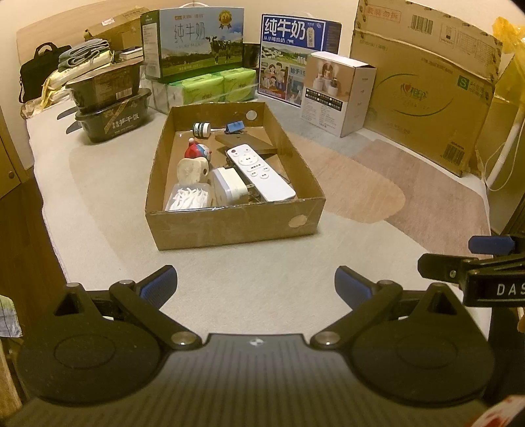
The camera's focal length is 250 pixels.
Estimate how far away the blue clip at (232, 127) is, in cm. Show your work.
Physical size ≈ 4.4 cm
Endpoints: (224, 130), (244, 125)
Apparent size = √((244 - 224)² + (130 - 125)²) = 21 px
Distance from the camera = focal length × physical size / apparent size = 250 × 4.4 / 21 = 52.4 cm
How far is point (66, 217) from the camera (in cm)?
31.7
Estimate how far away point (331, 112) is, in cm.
52.7
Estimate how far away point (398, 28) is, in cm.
39.5
